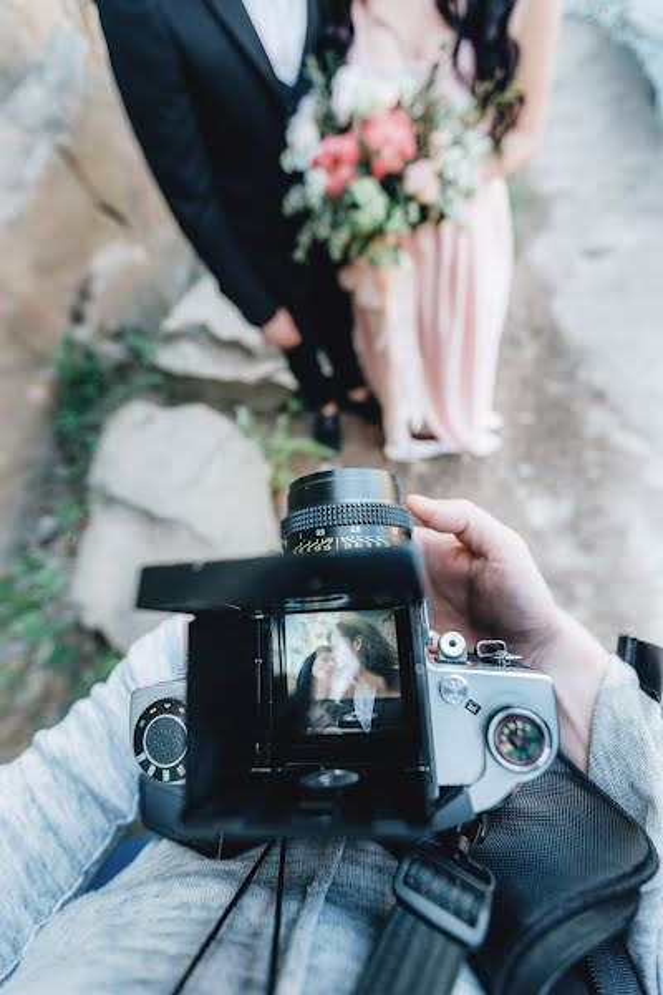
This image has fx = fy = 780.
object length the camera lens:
6 centimeters
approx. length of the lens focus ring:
6 centimeters
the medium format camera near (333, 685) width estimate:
15 centimeters
